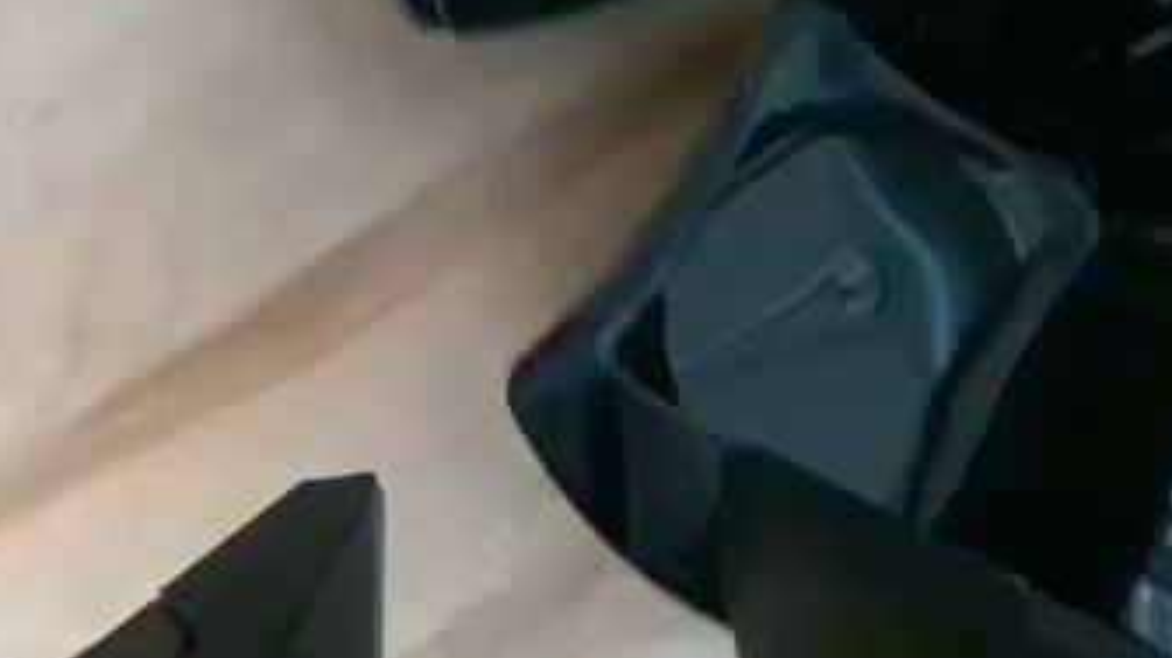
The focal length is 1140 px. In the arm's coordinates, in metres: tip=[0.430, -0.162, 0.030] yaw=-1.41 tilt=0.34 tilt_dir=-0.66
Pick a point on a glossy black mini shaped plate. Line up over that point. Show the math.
Glossy black mini shaped plate: at (1037, 274)
Where the gripper would land: (448, 411)
Gap right in the image ≈ 0.067 m
Gap up in the image ≈ 0.019 m
Image right, in the arm's axes = (cos(yaw), sin(yaw)) = (cos(-1.41), sin(-1.41)) = (0.160, -0.987)
Image up, in the arm's axes = (-sin(yaw), cos(yaw)) = (0.987, 0.160)
Move = gap right × image right + gap up × image up = 0.067 × (0.160, -0.987) + 0.019 × (0.987, 0.160) = (0.029, -0.063) m
Goal = tip + move = (0.430, -0.162) + (0.029, -0.063) = (0.459, -0.225) m
Length of the move = √(0.029² + (-0.063)²) = 0.069 m
Already lined up (within 0.02 m)? 0.069 ≥ 0.02, so no
